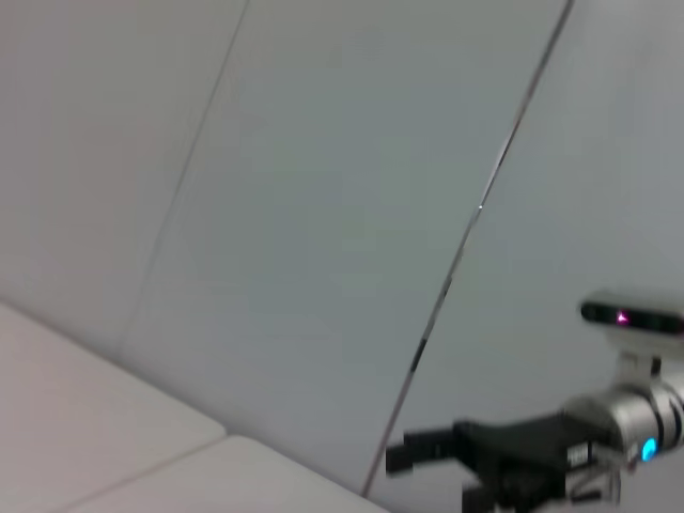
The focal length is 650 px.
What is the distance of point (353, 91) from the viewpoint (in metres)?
0.77

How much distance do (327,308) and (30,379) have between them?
32.9cm

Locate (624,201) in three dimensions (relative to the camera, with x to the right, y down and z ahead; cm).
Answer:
(30.4, -6.2, 68.8)

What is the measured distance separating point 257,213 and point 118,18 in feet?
1.04

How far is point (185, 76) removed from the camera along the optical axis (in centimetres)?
82.2

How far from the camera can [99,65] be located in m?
0.85

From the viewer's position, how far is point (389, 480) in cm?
74.8

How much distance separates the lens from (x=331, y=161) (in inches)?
30.36

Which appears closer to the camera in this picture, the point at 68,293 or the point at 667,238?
the point at 667,238

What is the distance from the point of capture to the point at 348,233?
0.76 metres

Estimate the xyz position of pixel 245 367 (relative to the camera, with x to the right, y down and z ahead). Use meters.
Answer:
(-0.109, 0.131, 0.794)

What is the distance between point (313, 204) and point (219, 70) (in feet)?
0.69

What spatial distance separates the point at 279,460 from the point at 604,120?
0.52m

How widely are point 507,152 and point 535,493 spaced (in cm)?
41.9

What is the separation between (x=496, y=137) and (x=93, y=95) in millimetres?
514

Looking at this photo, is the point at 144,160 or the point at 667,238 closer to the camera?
the point at 667,238

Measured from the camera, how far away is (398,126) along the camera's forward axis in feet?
2.47

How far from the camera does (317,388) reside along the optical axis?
30.24 inches

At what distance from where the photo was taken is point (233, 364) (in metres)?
0.80

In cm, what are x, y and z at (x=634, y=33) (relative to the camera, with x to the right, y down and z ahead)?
(32.0, -24.3, 70.3)

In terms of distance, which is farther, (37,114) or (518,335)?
(37,114)
